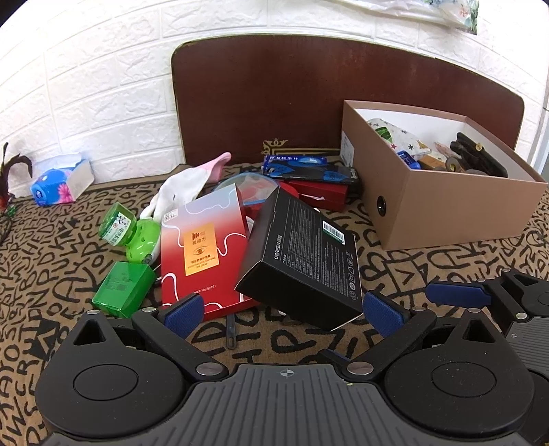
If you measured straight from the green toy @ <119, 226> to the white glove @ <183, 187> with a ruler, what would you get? 0.134 m
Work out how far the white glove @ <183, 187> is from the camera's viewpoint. 0.353 m
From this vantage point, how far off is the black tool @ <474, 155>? 0.343 m
